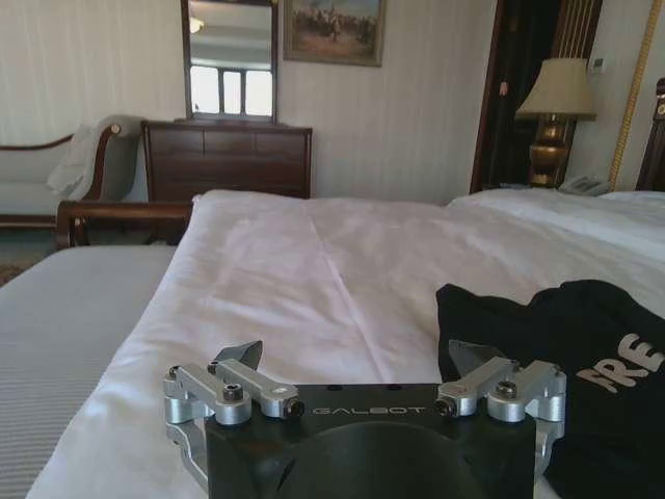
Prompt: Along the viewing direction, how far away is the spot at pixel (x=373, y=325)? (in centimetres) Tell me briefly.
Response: The depth of the spot at pixel (x=373, y=325) is 54.1 centimetres.

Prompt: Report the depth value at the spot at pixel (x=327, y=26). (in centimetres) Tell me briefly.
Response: The camera is separated from the spot at pixel (x=327, y=26) by 319.5 centimetres.

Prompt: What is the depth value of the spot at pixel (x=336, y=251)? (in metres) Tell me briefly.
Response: The camera is separated from the spot at pixel (x=336, y=251) by 0.853 metres.

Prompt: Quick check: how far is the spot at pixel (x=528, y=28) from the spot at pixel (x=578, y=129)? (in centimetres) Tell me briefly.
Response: Going straight from the spot at pixel (x=528, y=28) to the spot at pixel (x=578, y=129) covers 128.0 centimetres.

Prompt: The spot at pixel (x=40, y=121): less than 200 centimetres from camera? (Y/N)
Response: N

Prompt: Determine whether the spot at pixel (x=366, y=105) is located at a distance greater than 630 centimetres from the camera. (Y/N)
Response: N

